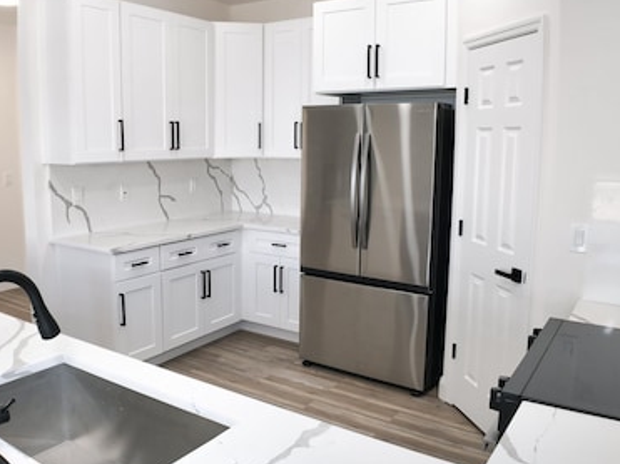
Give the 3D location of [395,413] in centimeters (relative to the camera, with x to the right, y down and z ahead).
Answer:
(47, 101, 352)

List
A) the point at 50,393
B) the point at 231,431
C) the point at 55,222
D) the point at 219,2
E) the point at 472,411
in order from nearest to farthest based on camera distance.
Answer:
1. the point at 231,431
2. the point at 50,393
3. the point at 472,411
4. the point at 55,222
5. the point at 219,2

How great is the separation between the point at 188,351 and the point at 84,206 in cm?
126

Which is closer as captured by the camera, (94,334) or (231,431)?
(231,431)

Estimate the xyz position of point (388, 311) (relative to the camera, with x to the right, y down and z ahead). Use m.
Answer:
(0.46, 0.47, 3.75)

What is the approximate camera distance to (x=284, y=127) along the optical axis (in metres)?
4.72

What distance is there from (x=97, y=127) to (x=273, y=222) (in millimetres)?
1503

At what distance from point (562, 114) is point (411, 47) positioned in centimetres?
129

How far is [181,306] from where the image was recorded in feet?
14.0

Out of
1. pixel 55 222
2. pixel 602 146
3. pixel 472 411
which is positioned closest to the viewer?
pixel 602 146

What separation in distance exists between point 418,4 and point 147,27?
1.76 meters

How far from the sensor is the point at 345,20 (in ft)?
13.0

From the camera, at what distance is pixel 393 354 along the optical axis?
12.4 feet

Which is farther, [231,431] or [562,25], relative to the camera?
[562,25]

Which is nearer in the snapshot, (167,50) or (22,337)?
(22,337)

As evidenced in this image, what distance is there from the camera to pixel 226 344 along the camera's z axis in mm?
4656

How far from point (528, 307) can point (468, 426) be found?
0.84 metres

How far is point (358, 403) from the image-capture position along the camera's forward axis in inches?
144

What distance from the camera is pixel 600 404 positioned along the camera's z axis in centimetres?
158

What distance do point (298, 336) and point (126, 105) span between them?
2.05 metres

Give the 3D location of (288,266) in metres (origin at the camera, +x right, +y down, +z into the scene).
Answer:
(-0.16, 0.25, 4.54)

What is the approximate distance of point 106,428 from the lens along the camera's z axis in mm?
1737

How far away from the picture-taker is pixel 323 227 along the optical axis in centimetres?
396
